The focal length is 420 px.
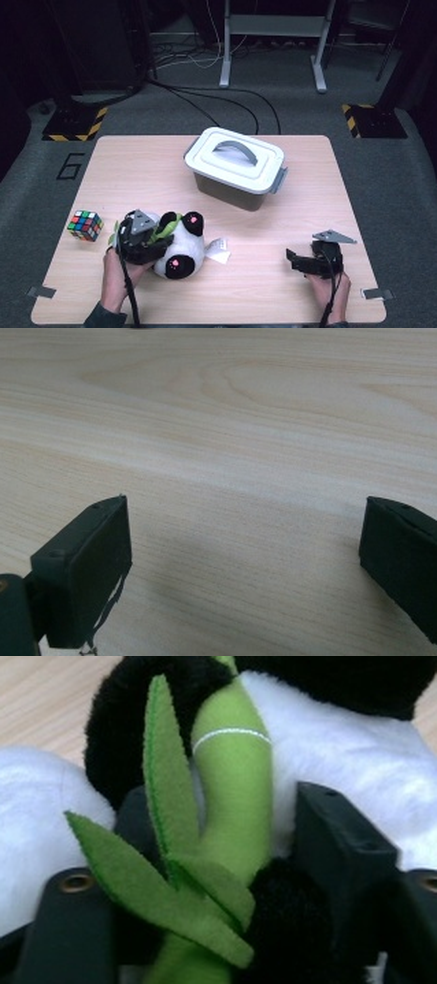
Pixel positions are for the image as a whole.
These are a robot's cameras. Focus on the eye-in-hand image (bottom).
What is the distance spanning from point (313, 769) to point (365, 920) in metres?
0.047

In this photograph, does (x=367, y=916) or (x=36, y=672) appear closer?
(x=367, y=916)

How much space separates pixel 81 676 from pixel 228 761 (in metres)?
0.182

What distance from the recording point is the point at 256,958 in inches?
3.32

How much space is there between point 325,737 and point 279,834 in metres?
0.032

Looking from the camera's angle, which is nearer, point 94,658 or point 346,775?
point 346,775

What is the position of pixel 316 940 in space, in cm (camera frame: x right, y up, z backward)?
(1.9, -2.3, -8.3)

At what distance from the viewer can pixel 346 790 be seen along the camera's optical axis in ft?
0.357

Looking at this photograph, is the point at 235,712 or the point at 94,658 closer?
the point at 235,712

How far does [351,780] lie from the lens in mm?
110

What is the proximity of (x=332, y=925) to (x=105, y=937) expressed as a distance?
0.046 m

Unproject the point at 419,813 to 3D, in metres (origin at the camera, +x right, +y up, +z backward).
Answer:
(0.047, 0.002, -0.099)

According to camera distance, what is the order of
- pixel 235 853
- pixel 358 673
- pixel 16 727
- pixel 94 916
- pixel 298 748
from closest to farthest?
pixel 94 916
pixel 235 853
pixel 298 748
pixel 358 673
pixel 16 727

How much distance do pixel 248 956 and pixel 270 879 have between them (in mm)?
17

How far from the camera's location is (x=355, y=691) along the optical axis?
0.476ft

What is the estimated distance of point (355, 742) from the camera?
0.387 ft

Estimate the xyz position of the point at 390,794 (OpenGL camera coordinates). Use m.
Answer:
(0.042, 0.007, -0.105)

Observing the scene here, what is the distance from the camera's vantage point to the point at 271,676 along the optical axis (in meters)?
0.153

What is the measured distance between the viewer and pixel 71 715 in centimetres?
23.0

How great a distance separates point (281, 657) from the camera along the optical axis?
0.151 meters

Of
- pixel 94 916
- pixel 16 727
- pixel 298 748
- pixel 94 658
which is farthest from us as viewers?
pixel 94 658

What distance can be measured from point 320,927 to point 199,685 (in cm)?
6.8

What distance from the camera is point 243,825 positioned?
0.095 meters
